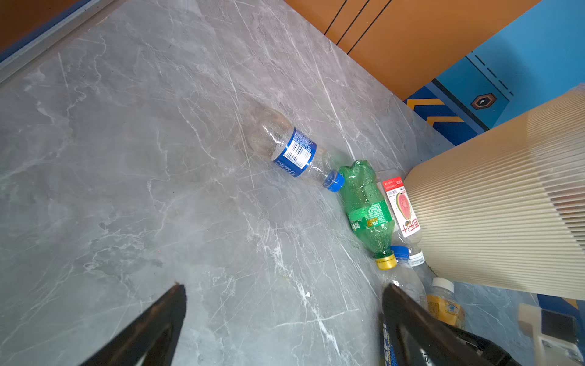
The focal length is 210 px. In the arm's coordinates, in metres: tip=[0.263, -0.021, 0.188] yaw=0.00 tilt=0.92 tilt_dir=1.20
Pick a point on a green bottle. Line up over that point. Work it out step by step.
Green bottle: at (367, 206)
Where the gripper would land: (217, 278)
Offset right in the image ≈ 0.200 m
Offset up in the image ≈ 0.089 m
Image right, in the arm's axes = (cos(yaw), sin(yaw)) = (cos(0.00), sin(0.00)) = (1.000, 0.000)
Image up, in the arm's axes = (-sin(yaw), cos(yaw)) = (0.000, 1.000)
Move = offset right · image right + offset up · image up = 0.200 · (1.000, 0.000) + 0.089 · (0.000, 1.000) = (0.200, 0.089) m
Target = tip + move = (0.263, -0.021) + (0.200, 0.089) = (0.463, 0.068) m
Length of the move = √(0.200² + 0.089²) = 0.219 m
Already lined up (within 0.02 m)? 0.219 ≥ 0.02, so no
